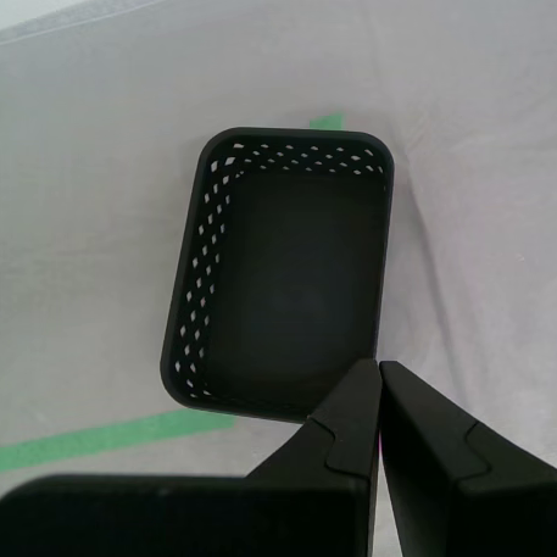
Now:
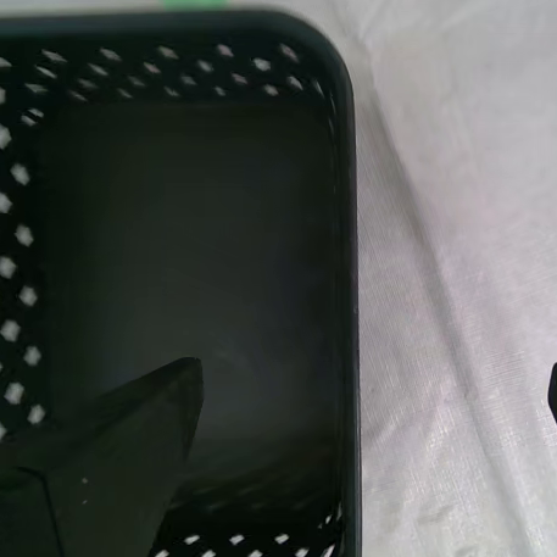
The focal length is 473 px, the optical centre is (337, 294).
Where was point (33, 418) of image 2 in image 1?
[205, 322]
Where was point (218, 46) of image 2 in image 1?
[338, 148]
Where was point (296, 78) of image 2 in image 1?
[370, 166]
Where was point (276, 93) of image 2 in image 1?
[359, 173]
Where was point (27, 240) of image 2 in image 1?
[222, 230]
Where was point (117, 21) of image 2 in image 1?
[298, 133]
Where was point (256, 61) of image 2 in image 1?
[353, 157]
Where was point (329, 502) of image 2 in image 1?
hidden
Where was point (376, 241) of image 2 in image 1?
[402, 253]
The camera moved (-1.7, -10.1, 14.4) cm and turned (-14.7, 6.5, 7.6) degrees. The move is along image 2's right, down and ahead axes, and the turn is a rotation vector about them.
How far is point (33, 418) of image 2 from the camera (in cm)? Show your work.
In image 1: (205, 322)
Lens distortion: small
Corrected for the turn = (205, 322) rotated by (14.7, -6.5, -7.6) degrees = (140, 220)
Parallax in y = 220 - 418 = -198 px
Pixels from centre = 220 - 294 = -74 px
Depth = (focal length × move down - pixels from centre × move ahead) / parallax = (473 × (-10.1) - (-74) × 14.4) / (-198) = (-4777.3 - (-1065.6)) / (-198) = -3711.7 / (-198) = 18.7 cm
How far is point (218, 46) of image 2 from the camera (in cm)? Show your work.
In image 1: (338, 148)
Lens distortion: small
Corrected for the turn = (338, 148) rotated by (14.7, -6.5, -7.6) degrees = (250, 3)
Parallax in y = 3 - 46 = -43 px
Pixels from centre = 3 - 294 = -291 px
Depth = (focal length × move down - pixels from centre × move ahead) / parallax = (473 × (-10.1) - (-291) × 14.4) / (-43) = (-4777.3 - (-4190.4)) / (-43) = -586.9 / (-43) = 13.6 cm
